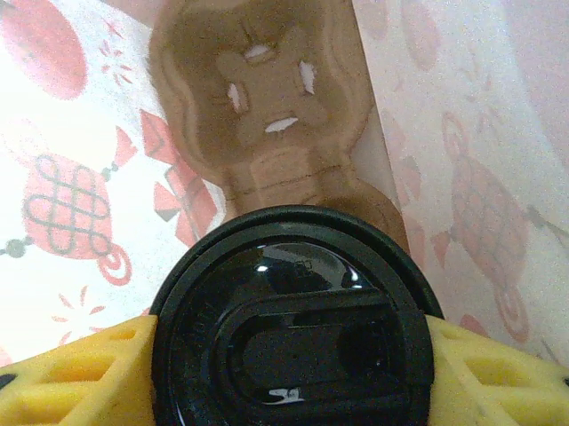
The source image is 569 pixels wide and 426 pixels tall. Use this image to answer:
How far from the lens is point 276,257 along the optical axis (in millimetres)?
102

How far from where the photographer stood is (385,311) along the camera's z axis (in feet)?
0.29

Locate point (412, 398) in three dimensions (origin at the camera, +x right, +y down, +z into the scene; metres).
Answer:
(0.029, 0.041, 0.077)

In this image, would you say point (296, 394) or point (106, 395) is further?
point (296, 394)

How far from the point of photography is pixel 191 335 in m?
0.10

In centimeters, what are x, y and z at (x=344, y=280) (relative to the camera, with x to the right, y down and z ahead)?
(1.7, 1.9, 9.7)

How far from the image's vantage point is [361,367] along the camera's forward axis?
0.09 meters

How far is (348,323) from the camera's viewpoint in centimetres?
8.9

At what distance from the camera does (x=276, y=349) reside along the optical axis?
9.1 cm

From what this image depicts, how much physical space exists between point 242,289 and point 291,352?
0.073 feet

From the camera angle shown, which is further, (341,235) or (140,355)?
(341,235)

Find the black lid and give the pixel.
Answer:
(289,293)

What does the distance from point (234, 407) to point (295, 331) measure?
0.077 feet

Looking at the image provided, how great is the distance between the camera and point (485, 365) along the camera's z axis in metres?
0.07

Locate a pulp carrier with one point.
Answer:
(258, 115)

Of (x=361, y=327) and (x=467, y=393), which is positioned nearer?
(x=467, y=393)

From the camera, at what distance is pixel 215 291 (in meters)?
0.10

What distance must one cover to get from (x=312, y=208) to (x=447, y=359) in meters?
0.06
